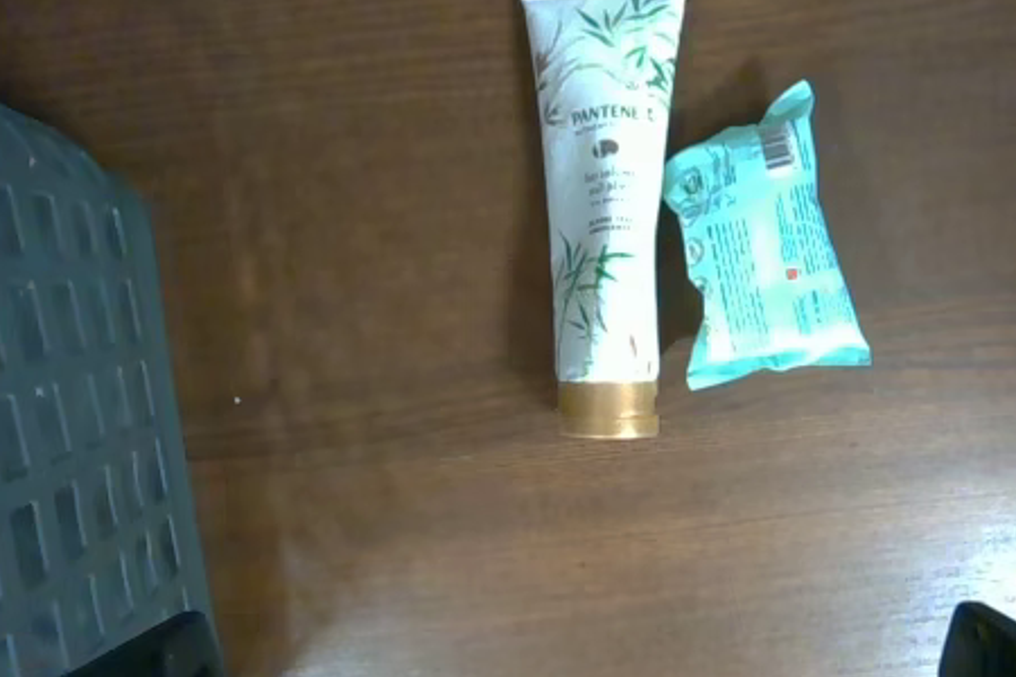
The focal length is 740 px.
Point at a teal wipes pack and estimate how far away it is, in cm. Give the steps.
Position in the image: (777, 328)
Edge pixels: (743, 127), (778, 368)
Span in the image = sqrt((778 - 743)**2 + (368 - 127)**2) = 244 px
Physical span ~ 11.2 cm
Depth = focal length * physical span / span in the image = 740 * 11.2 / 244 = 34.0 cm
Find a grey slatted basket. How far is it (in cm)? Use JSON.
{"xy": [30, 533], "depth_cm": 24.3}
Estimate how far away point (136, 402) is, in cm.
33.0
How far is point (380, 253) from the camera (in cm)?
36.9
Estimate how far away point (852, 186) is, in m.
0.37
